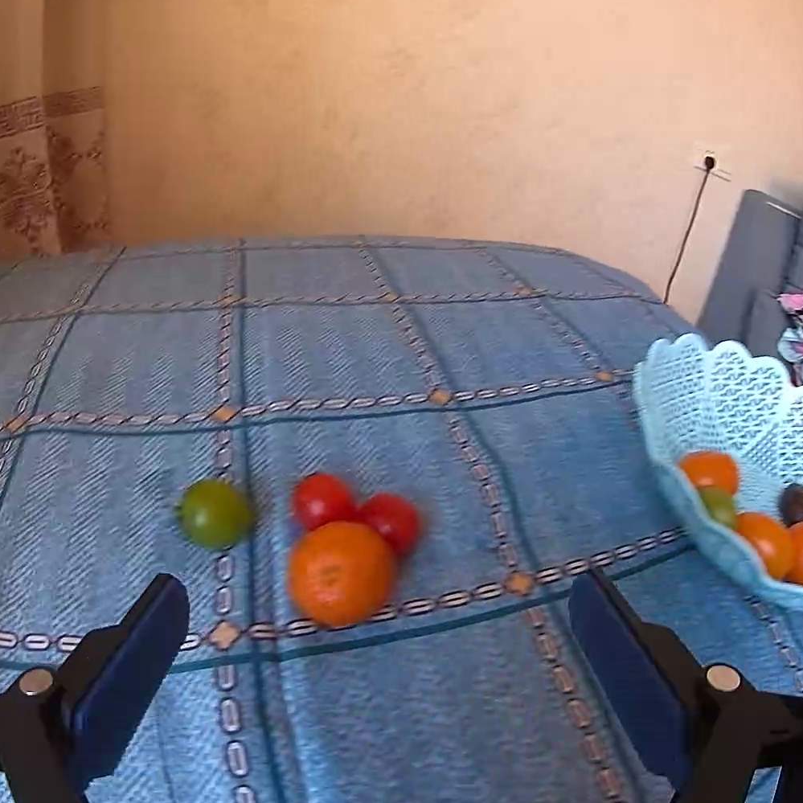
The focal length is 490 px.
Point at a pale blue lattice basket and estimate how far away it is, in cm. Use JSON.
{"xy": [698, 397], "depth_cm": 28.4}
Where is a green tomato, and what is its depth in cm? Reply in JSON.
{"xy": [716, 502], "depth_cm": 19.8}
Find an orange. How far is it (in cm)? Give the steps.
Pixel: (342, 571)
Opposite edges: (302, 611), (378, 534)
Apparent size = sqrt((378 - 302)^2 + (611 - 534)^2) = 108 px
Physical size ≈ 3.9 cm
Depth = focal length * physical size / apparent size = 490 * 3.9 / 108 = 17.7 cm
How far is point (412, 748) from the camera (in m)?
0.15
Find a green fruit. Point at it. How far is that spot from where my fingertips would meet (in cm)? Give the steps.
Where the fingertips would meet: at (378, 566), depth ≈ 13.1 cm
Green fruit: at (216, 514), depth ≈ 18.8 cm
Forward = object depth - fingertip depth = 18.8 - 13.1 = 5.7 cm
Right of the fingertips ≈ -6.4 cm
Down from the fingertips ≈ -0.4 cm
Distance = sqrt(forward^2 + right^2 + down^2) = sqrt(5.7^2 + (-6.4)^2 + (-0.4)^2) = 8.6 cm
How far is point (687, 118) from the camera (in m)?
0.91
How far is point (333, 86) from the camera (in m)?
0.82
